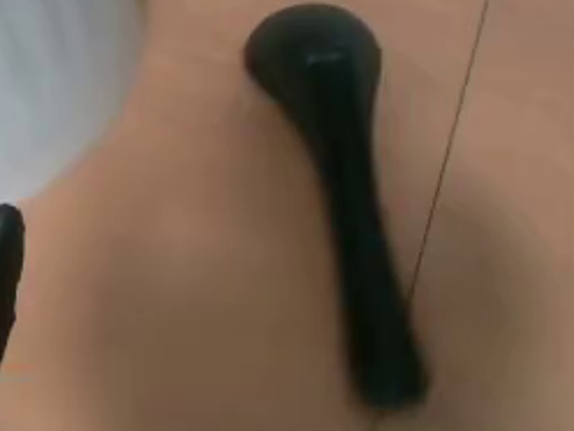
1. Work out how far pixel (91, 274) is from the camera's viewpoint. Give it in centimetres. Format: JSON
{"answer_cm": 21.6}
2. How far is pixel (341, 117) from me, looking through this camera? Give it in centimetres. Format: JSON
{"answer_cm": 22.4}
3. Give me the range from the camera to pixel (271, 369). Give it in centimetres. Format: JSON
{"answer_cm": 20.5}
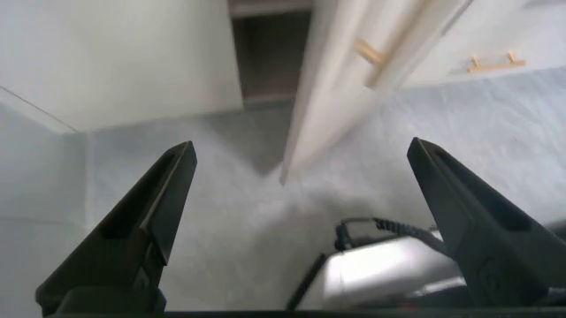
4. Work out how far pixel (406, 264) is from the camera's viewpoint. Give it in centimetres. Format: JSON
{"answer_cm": 50.0}
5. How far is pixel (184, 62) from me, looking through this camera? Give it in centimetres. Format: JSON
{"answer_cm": 47.1}
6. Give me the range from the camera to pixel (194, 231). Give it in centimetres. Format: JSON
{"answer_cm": 70.0}
